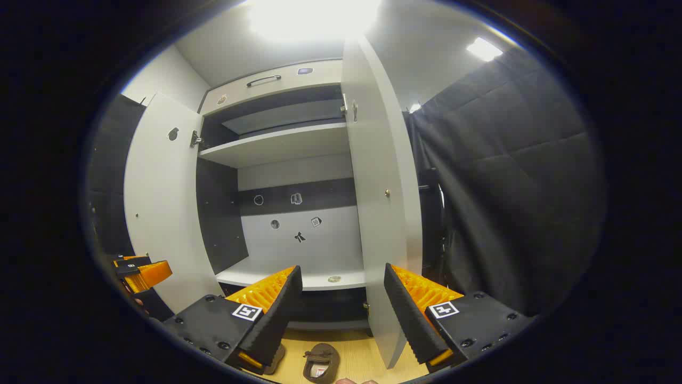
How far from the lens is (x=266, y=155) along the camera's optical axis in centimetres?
54.3

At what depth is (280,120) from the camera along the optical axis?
593mm

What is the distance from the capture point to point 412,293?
0.082 meters

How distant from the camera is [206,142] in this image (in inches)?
16.36

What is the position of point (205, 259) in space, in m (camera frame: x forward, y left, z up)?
(0.343, 0.395, -0.209)

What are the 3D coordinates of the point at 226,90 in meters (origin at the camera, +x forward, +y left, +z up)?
(0.394, 0.423, 0.440)

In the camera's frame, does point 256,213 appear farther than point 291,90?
Yes

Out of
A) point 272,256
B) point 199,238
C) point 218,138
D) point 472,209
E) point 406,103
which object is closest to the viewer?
point 199,238

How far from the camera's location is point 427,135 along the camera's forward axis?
3.556 feet

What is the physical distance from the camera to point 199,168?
0.382 m

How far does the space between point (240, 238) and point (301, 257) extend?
0.275 metres

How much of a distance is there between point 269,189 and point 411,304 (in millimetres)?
675

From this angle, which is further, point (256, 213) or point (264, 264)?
point (256, 213)

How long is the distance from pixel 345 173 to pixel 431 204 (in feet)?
2.380

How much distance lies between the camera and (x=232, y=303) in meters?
0.058

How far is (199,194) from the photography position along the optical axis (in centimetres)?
37.8

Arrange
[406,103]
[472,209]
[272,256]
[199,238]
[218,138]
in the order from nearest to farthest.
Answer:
[199,238] < [218,138] < [272,256] < [472,209] < [406,103]

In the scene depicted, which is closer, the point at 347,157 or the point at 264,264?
the point at 264,264

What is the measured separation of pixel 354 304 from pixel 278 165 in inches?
26.87

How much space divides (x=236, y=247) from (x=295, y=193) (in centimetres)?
35.1

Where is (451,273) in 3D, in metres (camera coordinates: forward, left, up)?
(0.796, -0.687, -0.547)

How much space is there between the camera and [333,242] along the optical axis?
65.2 cm

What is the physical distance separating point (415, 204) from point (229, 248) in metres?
0.640
